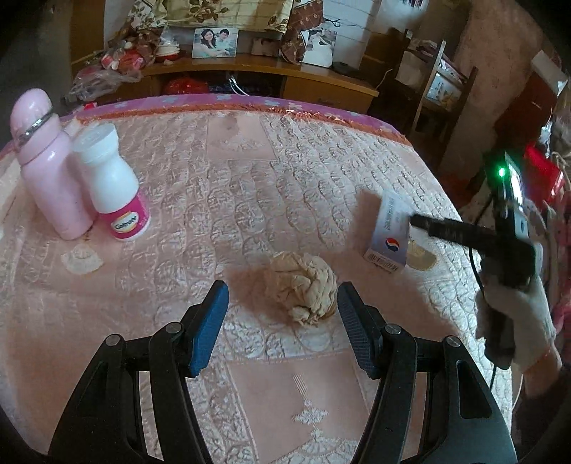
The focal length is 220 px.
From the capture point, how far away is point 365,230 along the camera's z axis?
24.4cm

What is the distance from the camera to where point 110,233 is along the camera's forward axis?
177mm

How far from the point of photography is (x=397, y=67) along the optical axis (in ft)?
3.198

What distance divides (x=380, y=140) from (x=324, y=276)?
1.293 feet

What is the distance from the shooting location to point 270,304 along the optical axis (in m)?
0.174

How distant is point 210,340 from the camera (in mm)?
80

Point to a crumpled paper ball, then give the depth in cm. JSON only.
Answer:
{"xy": [303, 287], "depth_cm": 14.9}

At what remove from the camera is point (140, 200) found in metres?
0.165

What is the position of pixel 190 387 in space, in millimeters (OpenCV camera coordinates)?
(-67, 112, 121)

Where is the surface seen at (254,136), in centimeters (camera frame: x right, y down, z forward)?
(-4.4, -15.3, 32.1)

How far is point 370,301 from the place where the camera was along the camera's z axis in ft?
0.629

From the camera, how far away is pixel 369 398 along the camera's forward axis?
0.441 ft

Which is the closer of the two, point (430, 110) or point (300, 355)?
point (300, 355)

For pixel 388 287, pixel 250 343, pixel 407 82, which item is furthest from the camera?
pixel 407 82

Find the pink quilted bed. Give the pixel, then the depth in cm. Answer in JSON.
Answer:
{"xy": [250, 200], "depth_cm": 23.8}

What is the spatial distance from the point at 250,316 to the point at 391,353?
0.405 feet

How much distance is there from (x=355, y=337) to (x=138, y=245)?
197 millimetres

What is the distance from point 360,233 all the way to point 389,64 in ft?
4.995

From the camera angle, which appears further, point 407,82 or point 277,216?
point 407,82
